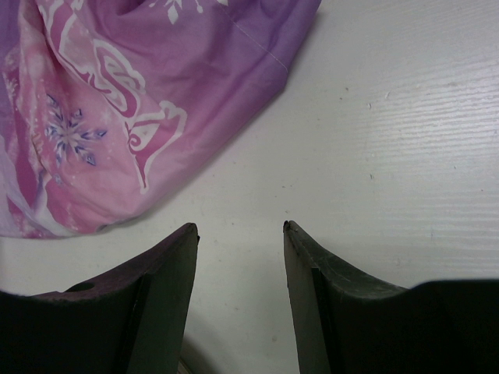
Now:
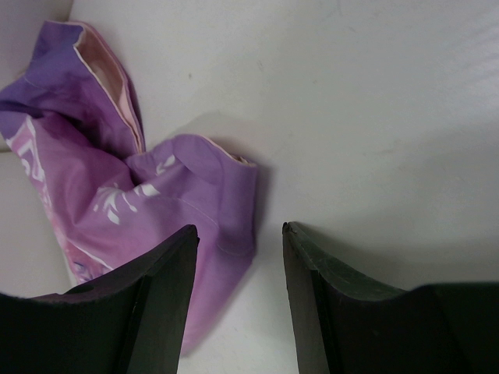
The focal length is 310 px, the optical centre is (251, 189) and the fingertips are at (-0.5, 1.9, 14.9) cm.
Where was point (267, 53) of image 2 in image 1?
out of view
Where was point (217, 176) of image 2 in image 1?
[279, 7]
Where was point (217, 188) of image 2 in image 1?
[272, 20]
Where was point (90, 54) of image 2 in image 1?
out of view
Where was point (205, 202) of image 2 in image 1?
[257, 30]
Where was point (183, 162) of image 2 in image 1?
out of view
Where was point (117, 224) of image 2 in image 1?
[172, 23]
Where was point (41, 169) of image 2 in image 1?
out of view
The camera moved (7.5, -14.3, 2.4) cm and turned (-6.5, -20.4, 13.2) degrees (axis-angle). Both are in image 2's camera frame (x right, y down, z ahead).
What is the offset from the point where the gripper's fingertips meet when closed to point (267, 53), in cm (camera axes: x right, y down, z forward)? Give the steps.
In image 1: out of view, so can't triangulate
Depth ~ 13.1 cm
Right of the camera = (x - centre x) * depth / focal length = (267 - 251) * 13.1 / 310 = 0.7 cm
Down from the camera = (y - centre y) * depth / focal length = (53 - 189) * 13.1 / 310 = -5.7 cm
Offset = (right, down, depth) - fingertips = (0.7, -5.7, 13.1) - (-0.5, 1.9, 14.9) = (1.2, -7.6, -1.8) cm
Between the fingers? no
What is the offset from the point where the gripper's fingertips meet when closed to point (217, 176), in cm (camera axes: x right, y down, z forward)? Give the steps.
In image 1: (279, 7)
Lens distortion: small
Corrected for the turn = (279, 7) rotated by (6.5, 20.4, -13.2) degrees = (349, -77)
Shift in y = -77 - 176 = -253 px
Pixels from centre = -77 - 189 = -266 px
Depth = (focal length * move down - pixels from centre * move ahead) / shift = (310 * (-14.3) - (-266) * 2.4) / (-253) = (-4433 - (-638.4)) / (-253) = -3794.6 / (-253) = 15.0 cm
Right of the camera = (x - centre x) * depth / focal length = (217 - 251) * 15.0 / 310 = -1.6 cm
Down from the camera = (y - centre y) * depth / focal length = (176 - 189) * 15.0 / 310 = -0.6 cm
Offset = (right, down, depth) - fingertips = (-1.6, -0.6, 15.0) - (-0.5, 1.9, 14.9) = (-1.1, -2.5, 0.1) cm
Between the fingers? no
